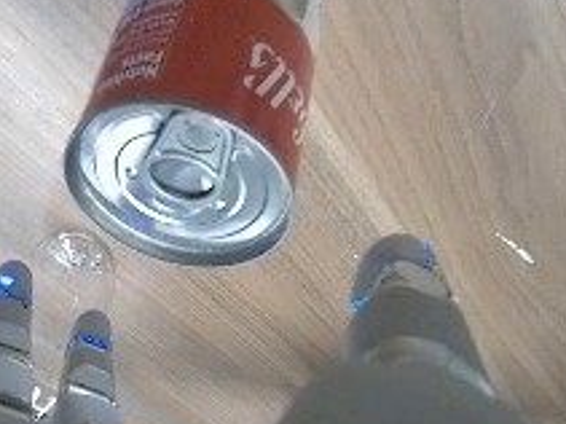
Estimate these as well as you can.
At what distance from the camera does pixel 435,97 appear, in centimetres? around 27 centimetres
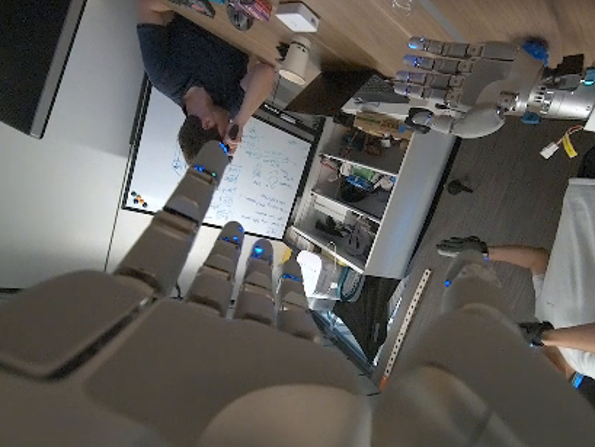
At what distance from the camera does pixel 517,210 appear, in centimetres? around 180 centimetres
